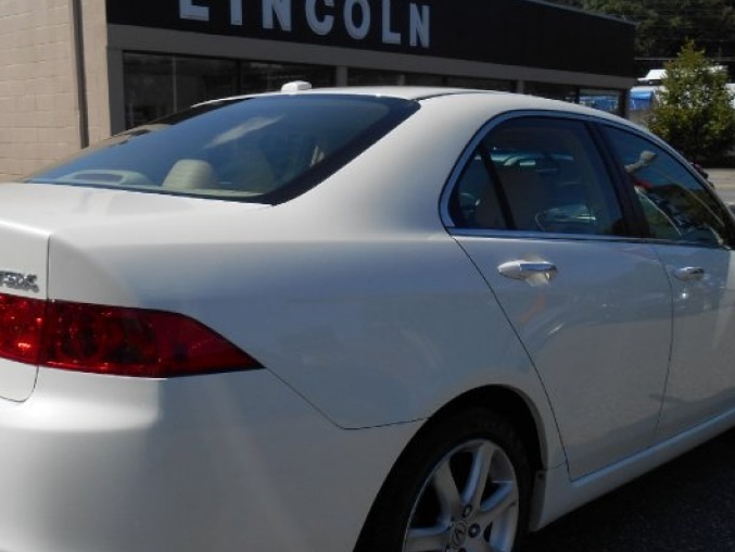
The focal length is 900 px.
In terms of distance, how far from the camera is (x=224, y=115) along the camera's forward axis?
3247 mm

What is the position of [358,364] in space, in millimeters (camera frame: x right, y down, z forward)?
(-22, 216, 2191)

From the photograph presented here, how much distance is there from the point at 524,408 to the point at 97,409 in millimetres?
1401

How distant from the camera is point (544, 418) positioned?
281cm

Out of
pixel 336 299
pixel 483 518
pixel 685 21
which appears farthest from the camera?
pixel 685 21

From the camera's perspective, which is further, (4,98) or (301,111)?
(4,98)

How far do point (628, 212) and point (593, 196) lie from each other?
0.17m

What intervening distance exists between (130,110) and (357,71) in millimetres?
4793

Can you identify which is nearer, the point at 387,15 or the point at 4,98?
the point at 4,98

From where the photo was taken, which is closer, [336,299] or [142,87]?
[336,299]

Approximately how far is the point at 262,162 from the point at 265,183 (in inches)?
7.6

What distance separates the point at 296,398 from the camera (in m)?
2.06

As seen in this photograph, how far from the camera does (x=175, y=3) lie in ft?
38.1

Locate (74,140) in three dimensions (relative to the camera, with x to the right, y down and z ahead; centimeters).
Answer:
(-378, -175, 1149)

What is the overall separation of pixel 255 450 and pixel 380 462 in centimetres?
39

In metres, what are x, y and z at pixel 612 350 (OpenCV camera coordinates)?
(0.82, 0.25, 3.08)

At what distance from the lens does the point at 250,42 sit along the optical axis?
12.9 m

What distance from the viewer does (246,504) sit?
78.7 inches

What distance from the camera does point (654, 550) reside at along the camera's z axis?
11.2 feet

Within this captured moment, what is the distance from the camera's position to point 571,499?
9.96 ft

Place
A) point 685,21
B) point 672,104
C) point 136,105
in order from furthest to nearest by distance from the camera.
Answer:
point 685,21, point 672,104, point 136,105

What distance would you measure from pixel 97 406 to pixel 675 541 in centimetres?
248

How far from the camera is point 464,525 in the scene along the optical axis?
261cm
